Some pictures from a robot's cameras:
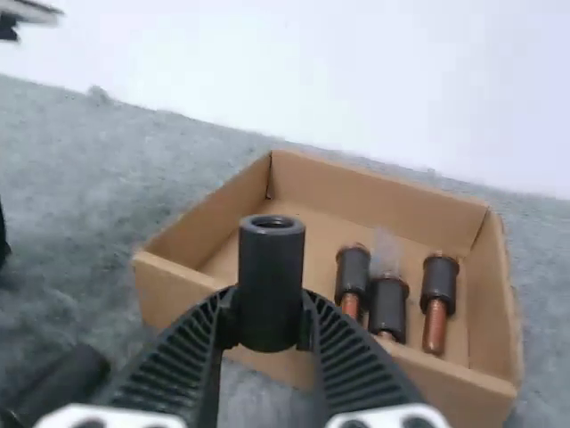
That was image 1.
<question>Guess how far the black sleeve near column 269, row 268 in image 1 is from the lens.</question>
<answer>about 107 mm</answer>
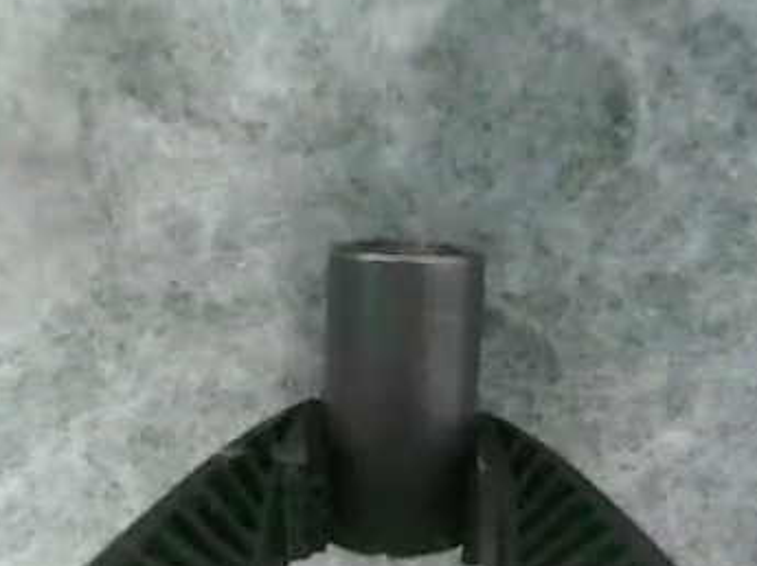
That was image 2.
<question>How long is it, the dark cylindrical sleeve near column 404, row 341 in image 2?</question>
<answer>about 37 mm</answer>
